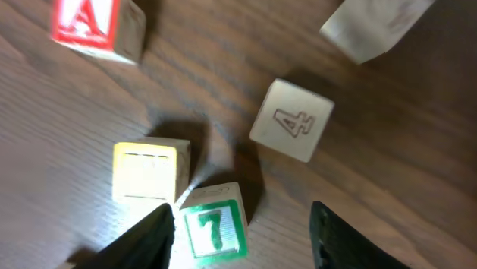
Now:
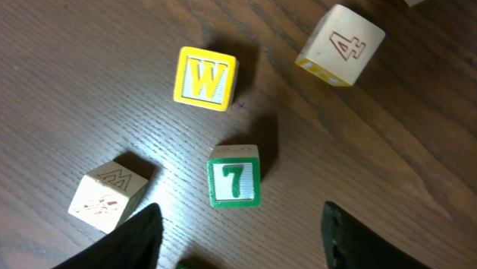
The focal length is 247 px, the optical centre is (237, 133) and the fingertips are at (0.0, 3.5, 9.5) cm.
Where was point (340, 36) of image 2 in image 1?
[285, 113]
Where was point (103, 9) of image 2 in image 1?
[41, 101]
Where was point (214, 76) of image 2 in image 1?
[156, 170]
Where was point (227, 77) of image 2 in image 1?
[169, 169]
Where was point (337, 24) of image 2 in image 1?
[279, 101]
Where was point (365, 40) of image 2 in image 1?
[312, 114]
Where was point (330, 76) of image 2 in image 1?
[283, 153]
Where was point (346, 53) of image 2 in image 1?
[294, 130]
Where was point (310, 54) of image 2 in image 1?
[255, 135]
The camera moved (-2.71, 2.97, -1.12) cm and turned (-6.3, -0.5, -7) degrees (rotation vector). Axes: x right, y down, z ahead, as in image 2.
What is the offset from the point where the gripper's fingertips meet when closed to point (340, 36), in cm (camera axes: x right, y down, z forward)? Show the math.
Match in image 1: (285, 113)
Lens distortion: small
With the camera's turn undone = (285, 113) rotated by (6.3, 0.5, 7) degrees = (292, 92)
Disparity in y = 92 − 36 = 56 px
Pixels from centre = 92 − 133 = -41 px
Depth = (focal length × move down − pixels from centre × move ahead) / disparity = (247 × 2.97 − (-41) × (-1.12)) / 56 = (733.59 − 45.92) / 56 = 687.67 / 56 = 12.3 cm
Right of the camera = (x − centre x) × depth / focal length = (340 − 237) × 12.3 / 247 = 5.1 cm
Down from the camera = (y − centre y) × depth / focal length = (36 − 133) × 12.3 / 247 = -4.8 cm
From the fingertips = (right, down, depth) − fingertips = (5.1, -4.8, 12.3) − (0.0, 3.5, 9.5) = (5.1, -8.3, 2.8) cm
If I closed now, would that point be between the fingertips? no
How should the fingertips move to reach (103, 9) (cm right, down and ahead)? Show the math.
Match in image 1: (41, 101)
Lens distortion: small
With the camera's turn undone = (41, 101) rotated by (6.3, 0.5, 7) degrees = (47, 49)
Disparity in x = 47 − 103 = -56 px
Pixels from centre = 47 − 237 = -190 px
Depth = (focal length × move right − pixels from centre × move ahead) / disparity = (247 × (-2.71) − (-190) × (-1.12)) / (-56) = (-669.37 − 212.8) / (-56) = -882.17 / (-56) = 15.8 cm
Right of the camera = (x − centre x) × depth / focal length = (103 − 237) × 15.8 / 247 = -8.6 cm
Down from the camera = (y − centre y) × depth / focal length = (9 − 133) × 15.8 / 247 = -7.9 cm
From the fingertips = (right, down, depth) − fingertips = (-8.6, -7.9, 15.8) − (0.0, 3.5, 9.5) = (-8.6, -11.4, 6.3) cm
If I closed now, would that point be between the fingertips? no
